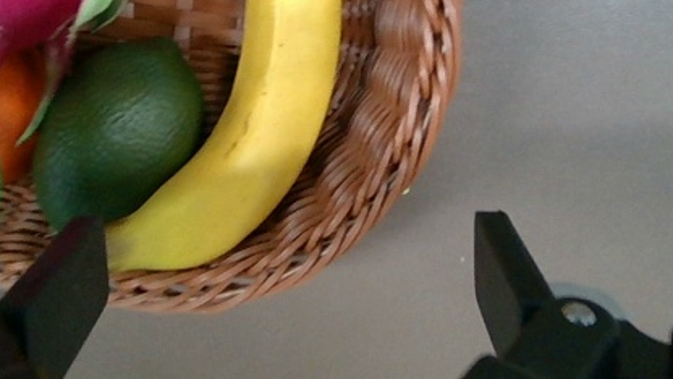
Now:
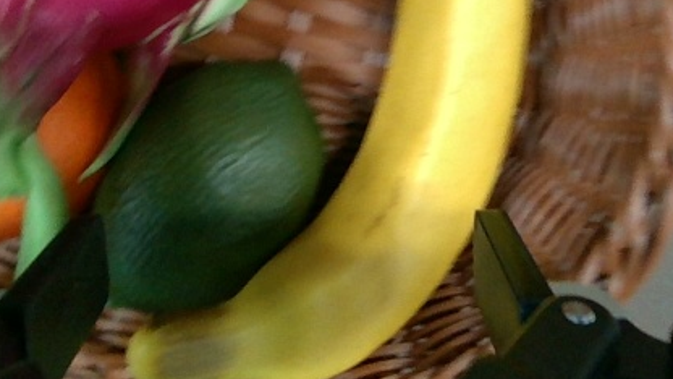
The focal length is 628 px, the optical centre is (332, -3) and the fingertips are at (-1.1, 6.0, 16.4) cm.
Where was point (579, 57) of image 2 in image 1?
[390, 4]
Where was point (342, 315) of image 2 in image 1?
[209, 216]
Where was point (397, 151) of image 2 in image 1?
[247, 94]
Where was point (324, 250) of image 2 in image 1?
[196, 172]
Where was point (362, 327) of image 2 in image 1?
[227, 223]
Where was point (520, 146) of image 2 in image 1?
[363, 77]
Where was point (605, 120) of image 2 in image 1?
[403, 50]
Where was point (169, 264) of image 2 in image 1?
[85, 195]
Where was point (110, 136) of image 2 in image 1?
[35, 110]
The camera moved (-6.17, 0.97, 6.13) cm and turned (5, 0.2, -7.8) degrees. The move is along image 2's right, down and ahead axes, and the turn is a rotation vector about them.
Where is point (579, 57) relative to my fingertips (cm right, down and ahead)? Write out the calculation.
Match in image 1: (390, 4)
Lens distortion: small
With the camera's turn undone = (390, 4) rotated by (-5, -0.2, 7.8) degrees = (383, 67)
Shift in x = 383 − 579 = -196 px
Pixels from centre = 383 − 332 = 51 px
Depth = (focal length × move right − pixels from centre × move ahead) / shift = (628 × (-6.17) − 51 × 6.13) / (-196) = (-3874.76 − 312.63) / (-196) = -4187.39 / (-196) = 21.4 cm
Right of the camera = (x − centre x) × depth / focal length = (579 − 332) × 21.4 / 628 = 8.4 cm
Down from the camera = (y − centre y) × depth / focal length = (57 − (-3)) × 21.4 / 628 = 2.0 cm
Offset = (right, down, depth) − fingertips = (8.4, 2.0, 21.4) − (-1.1, 6.0, 16.4) = (9.5, -4.0, 5.0) cm
If I closed now, would that point be between the fingertips? no
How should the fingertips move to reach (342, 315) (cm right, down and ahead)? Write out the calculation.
Match in image 1: (209, 216)
Lens distortion: small
With the camera's turn undone = (209, 216) rotated by (-5, -0.2, 7.8) degrees = (169, 260)
Shift in x = 169 − 342 = -173 px
Pixels from centre = 169 − 332 = -163 px
Depth = (focal length × move right − pixels from centre × move ahead) / shift = (628 × (-6.17) − (-163) × 6.13) / (-173) = (-3874.76 − (-999.19)) / (-173) = -2875.57 / (-173) = 16.6 cm
Right of the camera = (x − centre x) × depth / focal length = (342 − 332) × 16.6 / 628 = 0.3 cm
Down from the camera = (y − centre y) × depth / focal length = (315 − (-3)) × 16.6 / 628 = 8.4 cm
Offset = (right, down, depth) − fingertips = (0.3, 8.4, 16.6) − (-1.1, 6.0, 16.4) = (1.4, 2.4, 0.2) cm
If I closed now, would that point be between the fingertips? no
